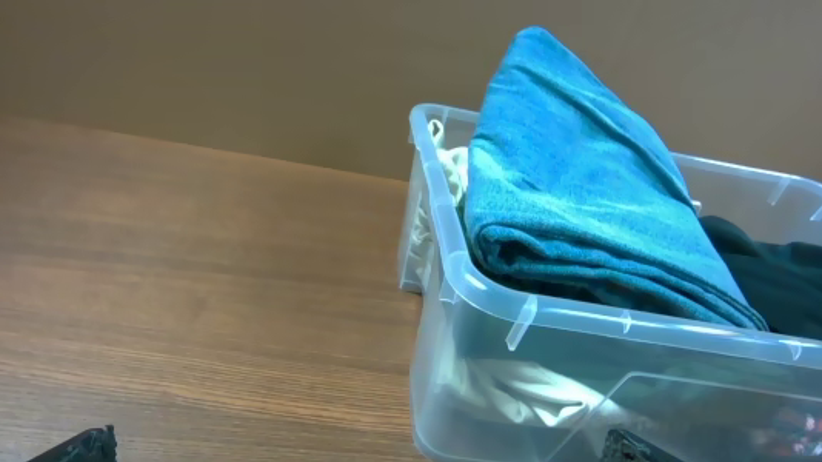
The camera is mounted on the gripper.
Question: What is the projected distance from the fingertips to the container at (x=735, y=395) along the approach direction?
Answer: The remaining forward travel before the fingers are even with the container at (x=735, y=395) is 12.3 centimeters.

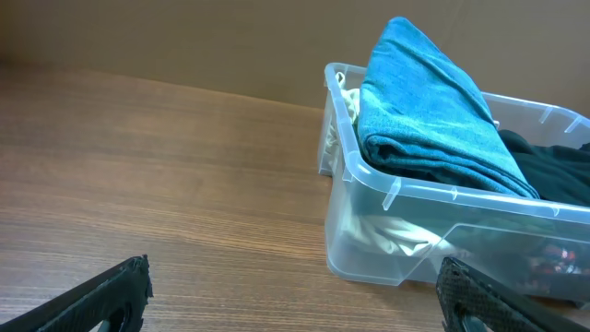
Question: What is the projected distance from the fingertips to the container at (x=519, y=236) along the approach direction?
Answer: The remaining forward travel before the fingers are even with the container at (x=519, y=236) is 12.3 centimeters.

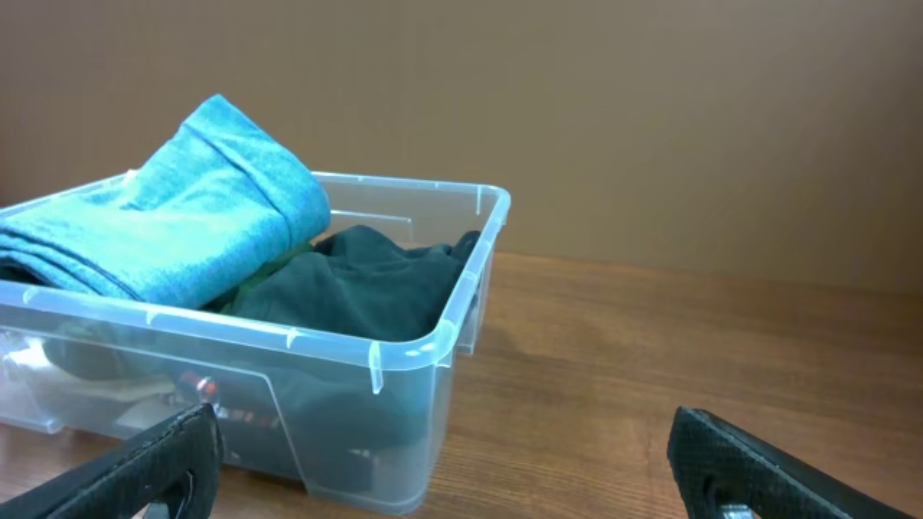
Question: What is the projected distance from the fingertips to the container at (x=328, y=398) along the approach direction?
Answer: The remaining forward travel before the fingers are even with the container at (x=328, y=398) is 11.5 centimeters.

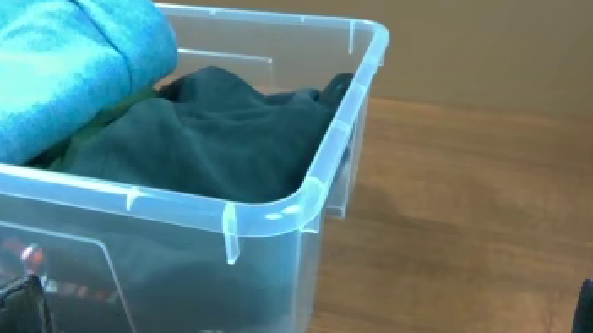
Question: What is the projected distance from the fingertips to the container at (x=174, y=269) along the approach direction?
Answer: The remaining forward travel before the fingers are even with the container at (x=174, y=269) is 11.5 centimeters.

